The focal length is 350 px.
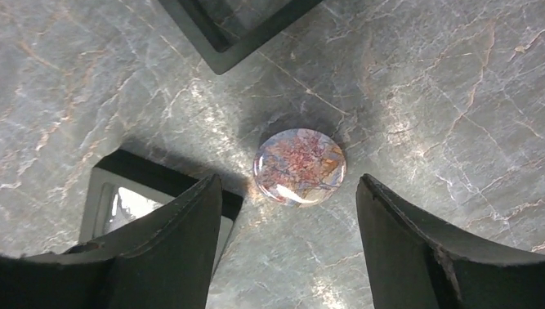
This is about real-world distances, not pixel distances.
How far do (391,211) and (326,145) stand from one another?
65mm

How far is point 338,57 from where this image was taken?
14.8cm

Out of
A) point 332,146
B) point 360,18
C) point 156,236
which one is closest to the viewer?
point 156,236

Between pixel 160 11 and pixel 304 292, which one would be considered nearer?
pixel 160 11

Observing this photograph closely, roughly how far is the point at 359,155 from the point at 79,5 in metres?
0.14

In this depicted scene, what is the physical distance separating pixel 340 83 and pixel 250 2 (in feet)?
0.17

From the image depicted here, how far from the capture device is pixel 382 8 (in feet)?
0.45

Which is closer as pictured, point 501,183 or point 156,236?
point 156,236

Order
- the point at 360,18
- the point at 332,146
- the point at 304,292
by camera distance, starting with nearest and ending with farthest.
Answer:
the point at 360,18 → the point at 332,146 → the point at 304,292

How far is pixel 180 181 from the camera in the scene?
177 millimetres

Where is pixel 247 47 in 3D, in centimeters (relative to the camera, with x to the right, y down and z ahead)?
(-0.9, -4.0, 13.2)

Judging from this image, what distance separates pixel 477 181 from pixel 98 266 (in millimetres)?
164

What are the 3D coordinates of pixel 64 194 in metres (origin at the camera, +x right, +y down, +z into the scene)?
(-0.112, 0.021, 0.197)

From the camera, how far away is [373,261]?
0.388 feet

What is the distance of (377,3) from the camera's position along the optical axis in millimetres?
137

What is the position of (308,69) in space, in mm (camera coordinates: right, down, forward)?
(16, -37, 152)

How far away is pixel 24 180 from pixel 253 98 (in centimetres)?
13.5

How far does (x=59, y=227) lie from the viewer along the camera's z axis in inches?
8.15

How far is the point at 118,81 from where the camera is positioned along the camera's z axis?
165mm

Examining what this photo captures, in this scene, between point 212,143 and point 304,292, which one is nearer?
point 212,143

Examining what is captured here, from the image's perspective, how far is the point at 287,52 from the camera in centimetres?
15.0

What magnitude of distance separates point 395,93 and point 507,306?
11.4cm

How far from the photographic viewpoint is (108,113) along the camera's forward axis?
0.566 feet
